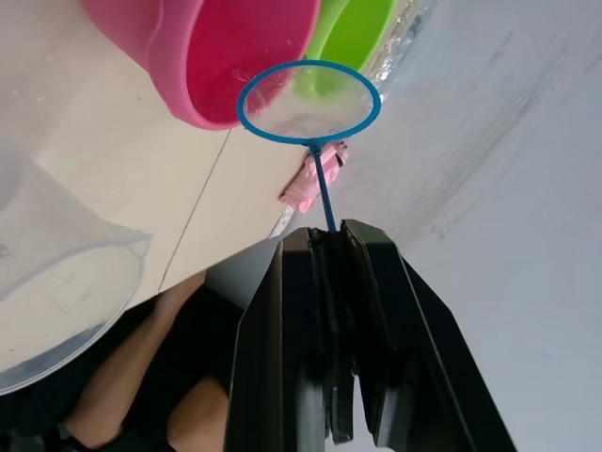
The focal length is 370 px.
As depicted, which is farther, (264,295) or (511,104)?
(511,104)

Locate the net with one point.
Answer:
(308, 101)

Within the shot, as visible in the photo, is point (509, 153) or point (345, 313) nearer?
point (345, 313)

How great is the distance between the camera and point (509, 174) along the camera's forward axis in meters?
0.697

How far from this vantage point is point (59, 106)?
0.730ft

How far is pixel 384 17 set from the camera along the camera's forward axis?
282 mm

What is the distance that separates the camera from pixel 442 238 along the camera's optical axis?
76.7 centimetres

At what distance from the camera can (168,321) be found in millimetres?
874

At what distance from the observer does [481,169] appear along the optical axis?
2.340 ft

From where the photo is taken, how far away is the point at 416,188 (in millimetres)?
768

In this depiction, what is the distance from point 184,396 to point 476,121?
89.4cm

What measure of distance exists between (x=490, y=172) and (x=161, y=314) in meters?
0.779

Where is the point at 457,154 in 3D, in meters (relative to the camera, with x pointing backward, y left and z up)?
(-0.724, -0.307, 0.133)

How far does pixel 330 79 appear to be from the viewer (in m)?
0.200

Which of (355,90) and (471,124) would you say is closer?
(355,90)

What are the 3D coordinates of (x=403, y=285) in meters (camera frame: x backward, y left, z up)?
(-0.066, -0.018, -0.011)

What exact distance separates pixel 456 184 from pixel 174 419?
0.834m

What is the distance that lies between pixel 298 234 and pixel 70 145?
23.0cm
